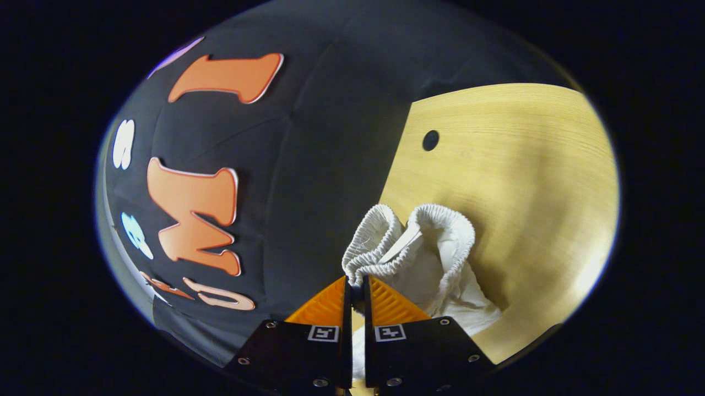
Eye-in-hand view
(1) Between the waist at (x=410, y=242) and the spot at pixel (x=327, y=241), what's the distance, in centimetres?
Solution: About 43.1 centimetres
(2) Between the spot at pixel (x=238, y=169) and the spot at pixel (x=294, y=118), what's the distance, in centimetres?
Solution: About 19.1 centimetres
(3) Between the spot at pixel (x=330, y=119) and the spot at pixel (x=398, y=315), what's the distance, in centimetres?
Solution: About 44.3 centimetres
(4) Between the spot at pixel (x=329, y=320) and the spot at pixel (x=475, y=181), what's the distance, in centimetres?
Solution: About 26.5 centimetres
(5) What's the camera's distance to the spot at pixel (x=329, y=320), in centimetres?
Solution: About 7.5 centimetres
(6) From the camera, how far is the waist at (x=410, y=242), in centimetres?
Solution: About 14.3 centimetres
